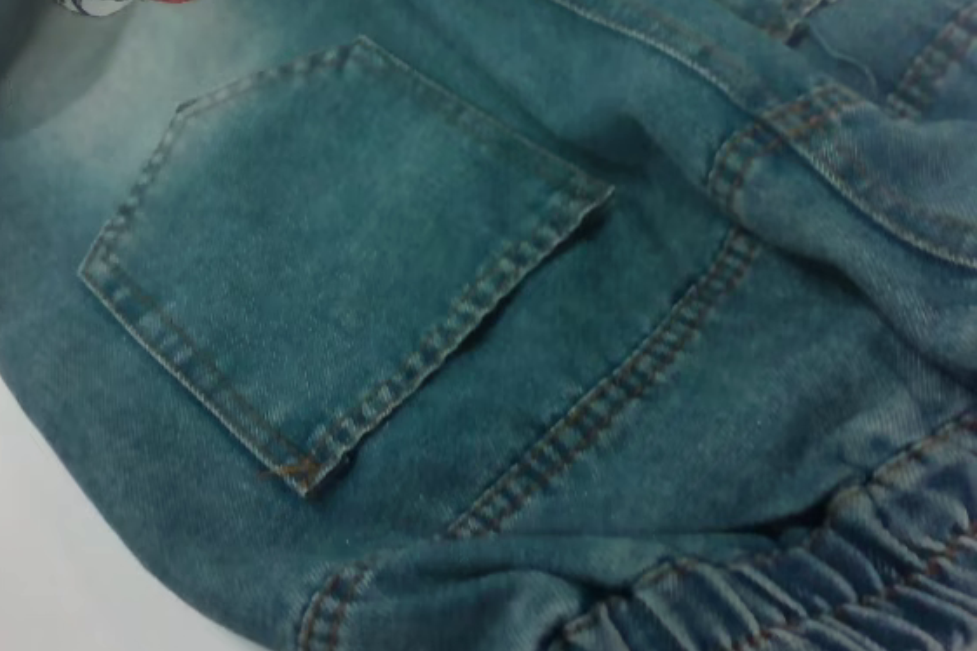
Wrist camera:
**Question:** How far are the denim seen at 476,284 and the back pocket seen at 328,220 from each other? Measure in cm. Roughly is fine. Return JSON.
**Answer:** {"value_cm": 5}

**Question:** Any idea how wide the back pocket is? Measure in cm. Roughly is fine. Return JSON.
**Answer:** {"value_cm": 12}

